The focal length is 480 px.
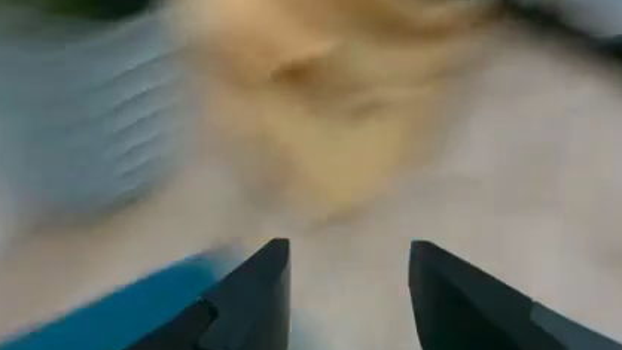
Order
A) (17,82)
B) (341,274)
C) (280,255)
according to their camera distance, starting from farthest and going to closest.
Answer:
1. (341,274)
2. (17,82)
3. (280,255)

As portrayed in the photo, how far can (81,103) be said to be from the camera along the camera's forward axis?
237mm

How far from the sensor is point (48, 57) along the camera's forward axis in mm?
215

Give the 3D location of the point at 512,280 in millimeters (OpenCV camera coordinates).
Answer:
(138, 72, 329)

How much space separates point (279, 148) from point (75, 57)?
161mm

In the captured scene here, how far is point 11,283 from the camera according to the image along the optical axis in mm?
259

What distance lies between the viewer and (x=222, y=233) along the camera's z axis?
30.4cm

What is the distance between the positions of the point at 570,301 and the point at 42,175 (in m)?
0.346

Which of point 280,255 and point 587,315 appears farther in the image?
point 587,315

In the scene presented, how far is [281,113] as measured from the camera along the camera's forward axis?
1.213ft

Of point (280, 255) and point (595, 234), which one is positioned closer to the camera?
point (280, 255)

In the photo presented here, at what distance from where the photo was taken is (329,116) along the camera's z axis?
381 millimetres

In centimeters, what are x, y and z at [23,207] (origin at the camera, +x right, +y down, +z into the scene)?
(-17.2, 2.0, 28.4)

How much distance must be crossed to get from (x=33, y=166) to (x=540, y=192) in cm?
36.1

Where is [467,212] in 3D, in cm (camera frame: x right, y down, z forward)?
(11.6, 2.8, 35.6)

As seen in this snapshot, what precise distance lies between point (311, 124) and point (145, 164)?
0.438ft

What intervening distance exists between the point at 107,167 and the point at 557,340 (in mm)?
256

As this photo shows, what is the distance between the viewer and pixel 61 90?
22.8cm

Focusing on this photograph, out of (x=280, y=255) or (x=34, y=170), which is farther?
(x=34, y=170)

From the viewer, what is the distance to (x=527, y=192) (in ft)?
1.263

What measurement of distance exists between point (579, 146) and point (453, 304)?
42.2cm

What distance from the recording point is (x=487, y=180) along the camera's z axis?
38.1 centimetres

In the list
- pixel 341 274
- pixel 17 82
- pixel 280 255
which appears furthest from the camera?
pixel 341 274
